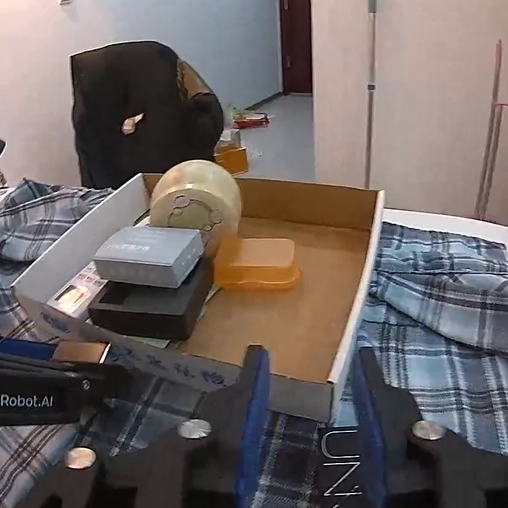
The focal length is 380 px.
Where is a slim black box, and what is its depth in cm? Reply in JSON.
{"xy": [354, 496], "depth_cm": 13.9}
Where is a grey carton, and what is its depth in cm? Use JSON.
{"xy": [148, 255], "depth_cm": 23.3}
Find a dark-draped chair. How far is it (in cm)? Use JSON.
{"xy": [138, 110], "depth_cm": 129.6}
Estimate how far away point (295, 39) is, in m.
3.822
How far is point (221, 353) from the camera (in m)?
0.227
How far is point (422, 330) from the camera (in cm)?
24.4
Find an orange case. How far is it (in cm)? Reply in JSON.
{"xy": [255, 263], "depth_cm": 26.6}
